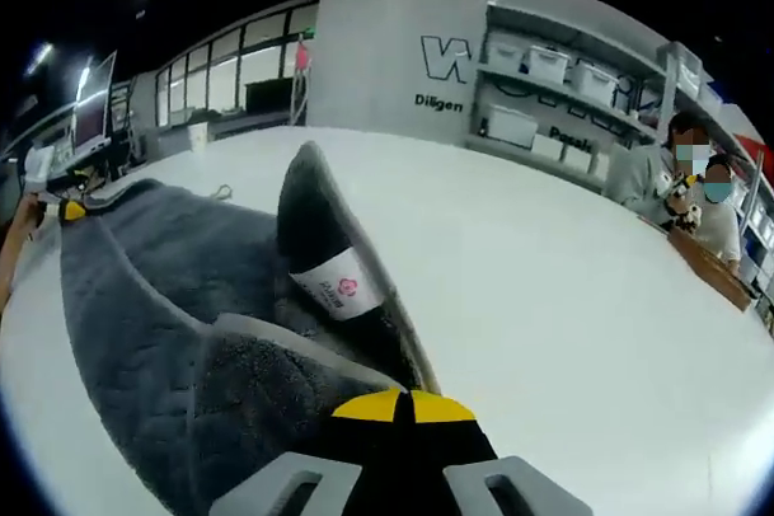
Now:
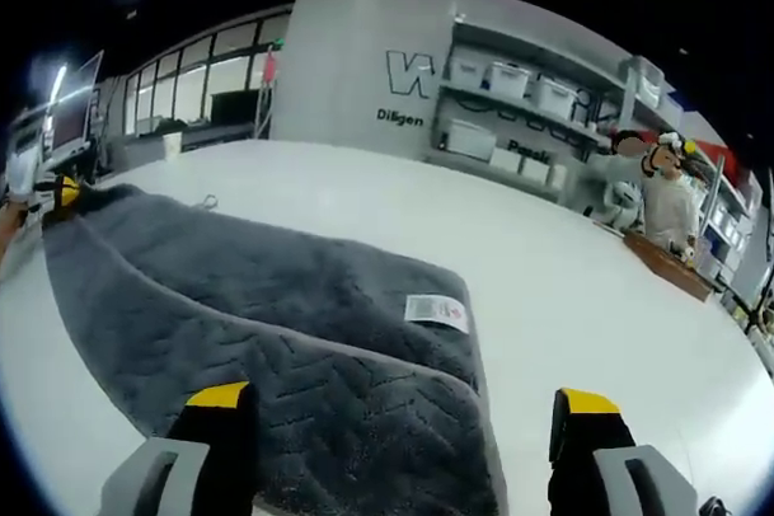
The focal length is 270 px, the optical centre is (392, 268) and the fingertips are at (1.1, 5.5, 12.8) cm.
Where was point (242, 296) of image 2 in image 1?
[227, 296]
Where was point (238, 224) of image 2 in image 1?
[245, 215]
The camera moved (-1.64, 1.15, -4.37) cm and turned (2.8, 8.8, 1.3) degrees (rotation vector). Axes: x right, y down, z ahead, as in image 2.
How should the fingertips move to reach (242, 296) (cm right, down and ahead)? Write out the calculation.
Match in image 1: (227, 296)
Lens distortion: large, but it has little effect on this depth
Without the rotation = (227, 296) rotated by (-2.8, -8.8, -1.3) degrees = (163, 318)
Parallax in x = 163 - 242 = -79 px
Pixels from centre = 163 - 392 = -229 px
Depth = (focal length × move right - pixels from centre × move ahead) / parallax = (270 × (-1.64) - (-229) × (-4.37)) / (-79) = (-442.8 - 1000.73) / (-79) = -1443.53 / (-79) = 18.3 cm
Right of the camera ≈ -11.6 cm
Down from the camera ≈ 2.2 cm
Offset = (right, down, depth) - fingertips = (-11.6, 2.2, 18.3) - (1.1, 5.5, 12.8) = (-12.7, -3.3, 5.5) cm
Between the fingers? no
